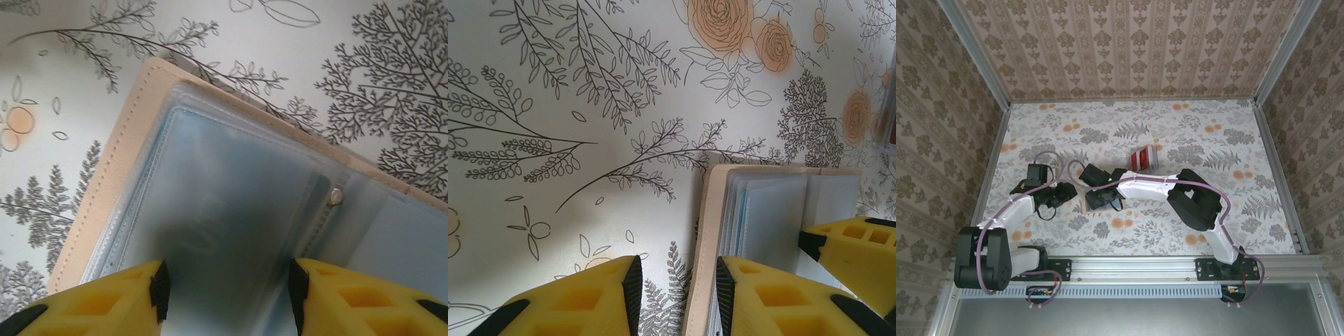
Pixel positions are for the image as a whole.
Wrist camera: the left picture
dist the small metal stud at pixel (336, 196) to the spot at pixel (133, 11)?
102 mm
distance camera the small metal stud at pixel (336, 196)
90 mm
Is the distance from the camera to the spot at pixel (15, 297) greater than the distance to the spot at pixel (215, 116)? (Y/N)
Y
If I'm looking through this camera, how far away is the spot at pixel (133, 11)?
105 mm
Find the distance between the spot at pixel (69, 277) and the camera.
115 mm
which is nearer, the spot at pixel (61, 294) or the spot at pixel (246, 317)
the spot at pixel (61, 294)
